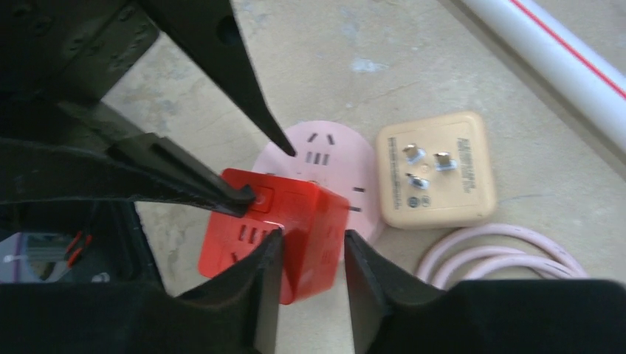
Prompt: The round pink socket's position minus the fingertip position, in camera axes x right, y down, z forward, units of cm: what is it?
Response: (1.1, -3.9, 6.7)

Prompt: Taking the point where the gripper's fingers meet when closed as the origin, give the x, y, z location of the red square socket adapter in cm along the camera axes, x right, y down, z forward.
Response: (-0.9, -1.4, 0.5)

